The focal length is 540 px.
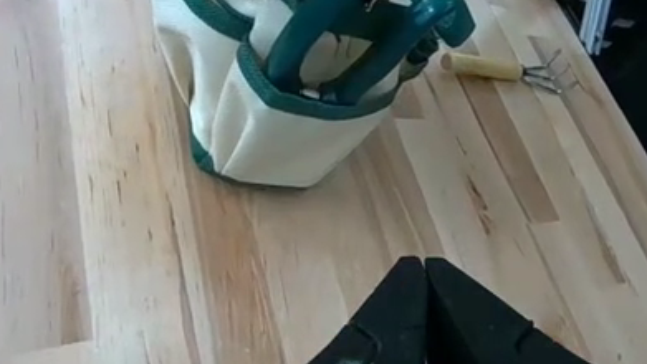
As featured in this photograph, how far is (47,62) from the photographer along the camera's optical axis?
0.330 m

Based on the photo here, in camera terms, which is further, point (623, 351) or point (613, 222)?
point (613, 222)

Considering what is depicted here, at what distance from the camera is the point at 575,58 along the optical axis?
593 mm

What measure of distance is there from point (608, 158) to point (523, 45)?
150mm

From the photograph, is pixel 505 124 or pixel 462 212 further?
pixel 505 124

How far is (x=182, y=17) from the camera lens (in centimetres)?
26.2

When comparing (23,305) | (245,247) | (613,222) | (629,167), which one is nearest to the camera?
(23,305)

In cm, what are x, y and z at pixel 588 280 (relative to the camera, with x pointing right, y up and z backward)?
(21.4, -8.0, -41.2)

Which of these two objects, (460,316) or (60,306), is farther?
(60,306)

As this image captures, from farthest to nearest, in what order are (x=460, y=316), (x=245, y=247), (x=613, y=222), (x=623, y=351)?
(x=613, y=222) → (x=623, y=351) → (x=245, y=247) → (x=460, y=316)

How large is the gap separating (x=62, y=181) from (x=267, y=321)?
0.430ft

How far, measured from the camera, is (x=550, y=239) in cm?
41.9

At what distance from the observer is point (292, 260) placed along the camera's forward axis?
0.322 meters

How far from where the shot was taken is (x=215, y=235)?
1.026 ft

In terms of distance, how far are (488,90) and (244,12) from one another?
1.033 ft

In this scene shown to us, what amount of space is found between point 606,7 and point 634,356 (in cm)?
41.7

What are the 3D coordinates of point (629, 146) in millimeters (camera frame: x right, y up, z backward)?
(326, 38, -542)

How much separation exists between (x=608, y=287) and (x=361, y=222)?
0.738 ft

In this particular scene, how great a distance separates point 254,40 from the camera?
244mm

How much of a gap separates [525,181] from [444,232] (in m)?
0.113

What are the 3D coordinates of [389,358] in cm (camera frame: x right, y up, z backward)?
(0.8, -2.2, -6.5)

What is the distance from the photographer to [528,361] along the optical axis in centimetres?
6.2

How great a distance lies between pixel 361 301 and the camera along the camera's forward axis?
12.81 inches
